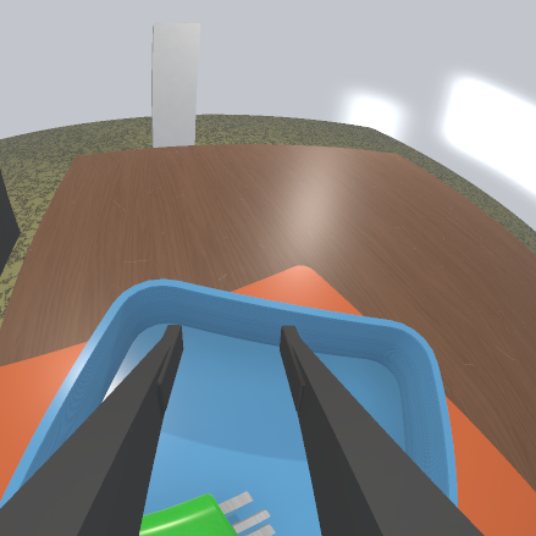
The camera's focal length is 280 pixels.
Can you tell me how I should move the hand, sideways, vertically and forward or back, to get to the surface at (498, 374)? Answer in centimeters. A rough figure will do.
25 to the right, 10 down and 4 forward
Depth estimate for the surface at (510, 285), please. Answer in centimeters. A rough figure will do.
26
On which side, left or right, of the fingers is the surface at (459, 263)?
right
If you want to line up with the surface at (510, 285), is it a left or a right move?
right
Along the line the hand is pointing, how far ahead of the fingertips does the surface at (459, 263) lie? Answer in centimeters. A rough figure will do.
19
